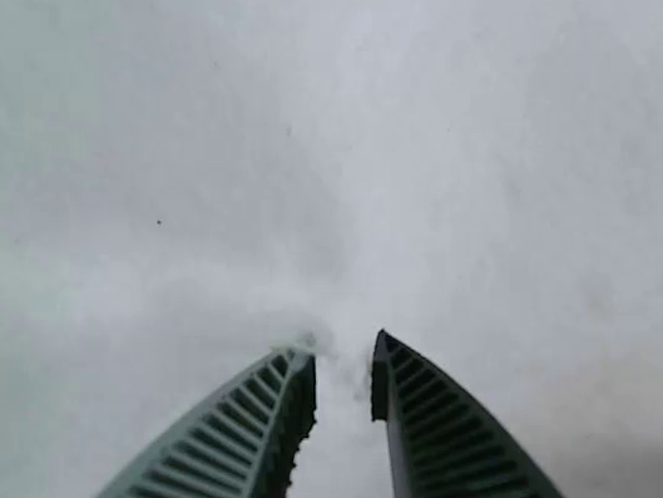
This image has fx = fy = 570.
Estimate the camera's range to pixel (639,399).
Roughly 6.9 inches.
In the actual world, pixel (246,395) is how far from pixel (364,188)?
I get 2.7 inches.
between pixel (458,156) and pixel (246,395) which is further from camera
I'd go with pixel (458,156).
